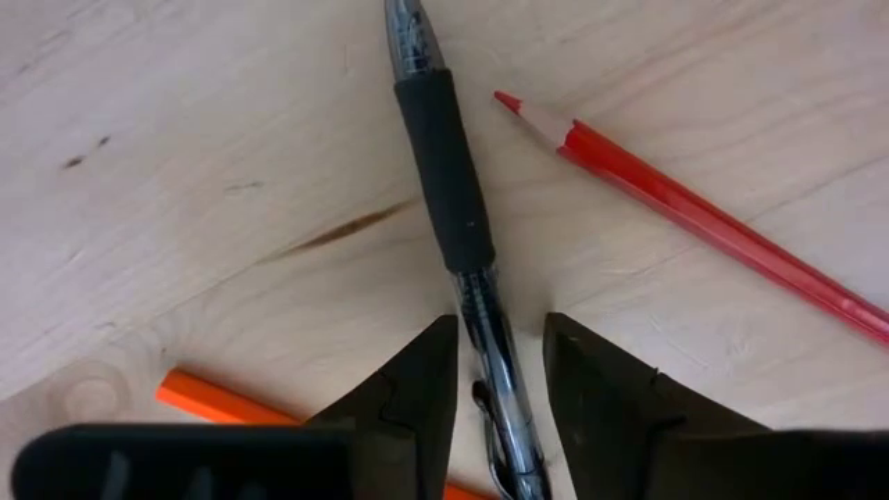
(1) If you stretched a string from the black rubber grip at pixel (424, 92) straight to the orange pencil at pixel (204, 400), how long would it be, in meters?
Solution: About 0.086 meters.
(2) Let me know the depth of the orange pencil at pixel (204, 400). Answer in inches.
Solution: About 4.1 inches.
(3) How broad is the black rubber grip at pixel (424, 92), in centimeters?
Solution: About 1.0 centimeters.
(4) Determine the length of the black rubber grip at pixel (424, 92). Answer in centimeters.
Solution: About 3.8 centimeters.
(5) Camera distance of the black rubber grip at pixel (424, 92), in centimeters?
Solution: About 8.0 centimeters.
